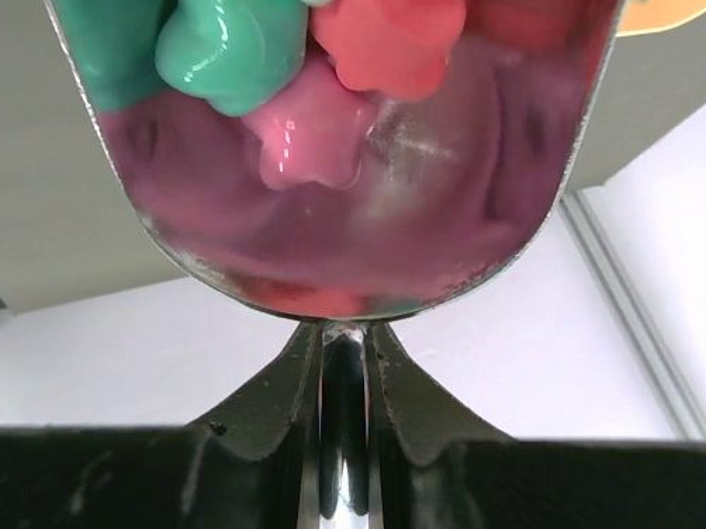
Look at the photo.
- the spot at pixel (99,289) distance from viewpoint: 49.4 cm
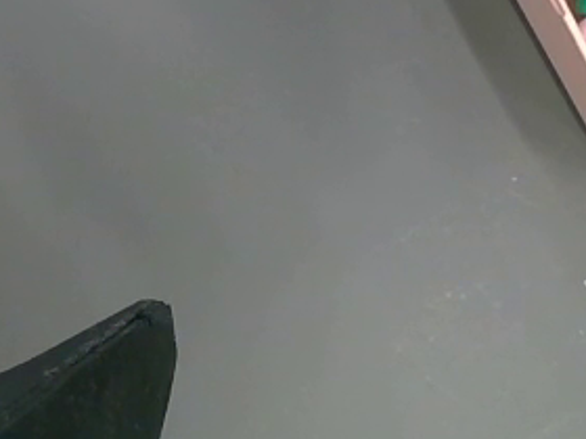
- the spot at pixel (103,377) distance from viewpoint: 12.1 cm
